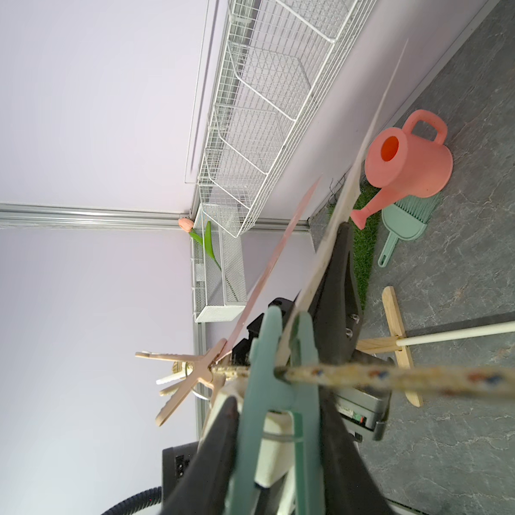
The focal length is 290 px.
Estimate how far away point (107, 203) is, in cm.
79.0
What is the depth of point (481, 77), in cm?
46.5
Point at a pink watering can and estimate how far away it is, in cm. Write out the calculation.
Position in the image: (407, 162)
Edges: (380, 133), (409, 195)
Apparent size = √((409 − 380)² + (195 − 133)²) = 68 px
True size ≈ 11.3 cm
Depth = focal length × true size ÷ apparent size = 290 × 11.3 ÷ 68 = 48.2 cm
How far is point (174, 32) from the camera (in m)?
0.44
